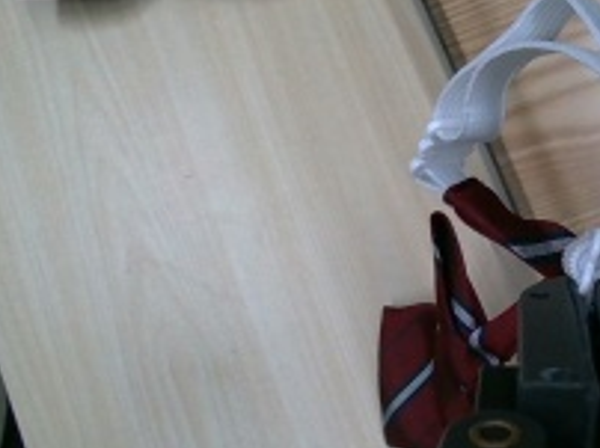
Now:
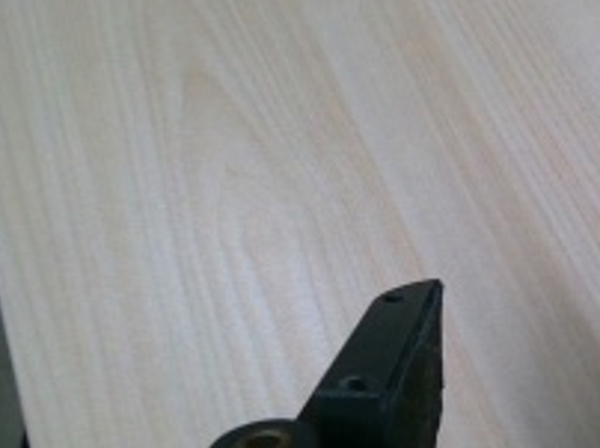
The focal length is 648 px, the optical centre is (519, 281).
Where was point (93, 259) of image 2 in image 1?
[69, 370]
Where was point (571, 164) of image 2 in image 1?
[371, 346]
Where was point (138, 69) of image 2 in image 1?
[95, 236]
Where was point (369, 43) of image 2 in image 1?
[255, 244]
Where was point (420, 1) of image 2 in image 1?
[290, 218]
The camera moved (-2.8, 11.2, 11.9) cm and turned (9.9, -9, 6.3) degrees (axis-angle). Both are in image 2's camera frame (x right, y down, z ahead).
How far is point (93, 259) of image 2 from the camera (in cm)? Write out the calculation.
Same point in image 1: (69, 370)
Lens distortion: small
Without the rotation = (69, 370) rotated by (-9.9, 9, -6.3) degrees = (208, 517)
Shift in y = 517 - 259 = 258 px
Pixels from centre = 517 - 281 = 236 px
Depth = (focal length · move down - pixels from centre · move ahead) / shift = (648 · 11.2 - 236 · 11.9) / 258 = (7257.6 - 2808.4) / 258 = 4449.2 / 258 = 17.2 cm
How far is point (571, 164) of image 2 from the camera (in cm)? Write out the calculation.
Same point in image 1: (371, 346)
Lens distortion: small
Without the rotation = (371, 346) rotated by (-9.9, 9, -6.3) degrees = (486, 470)
Shift in y = 470 - 164 = 306 px
Pixels from centre = 470 - 281 = 189 px
Depth = (focal length · move down - pixels from centre · move ahead) / shift = (648 · 11.2 - 189 · 11.9) / 306 = (7257.6 - 2249.1) / 306 = 5008.5 / 306 = 16.4 cm
